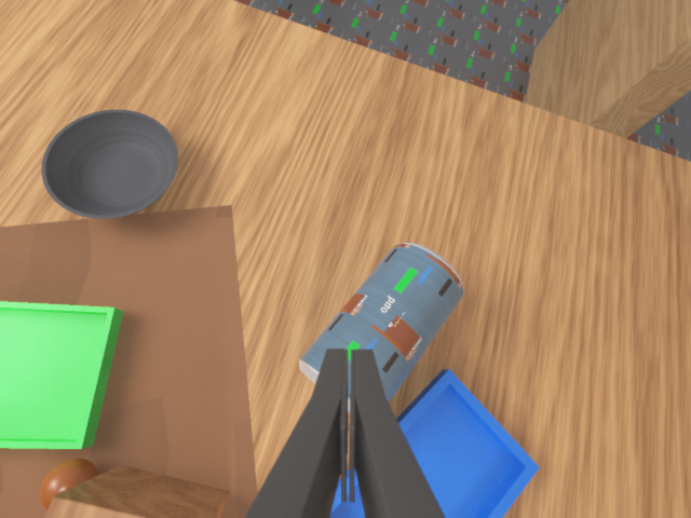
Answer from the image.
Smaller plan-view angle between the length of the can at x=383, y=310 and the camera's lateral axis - 51°
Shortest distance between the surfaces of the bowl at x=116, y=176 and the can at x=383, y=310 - 16.7cm
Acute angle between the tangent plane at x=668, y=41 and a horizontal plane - 90°
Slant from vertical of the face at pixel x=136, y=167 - 90°
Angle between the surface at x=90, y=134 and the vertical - 40°
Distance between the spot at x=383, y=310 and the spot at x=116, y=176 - 25.4cm
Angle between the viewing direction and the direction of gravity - 20°
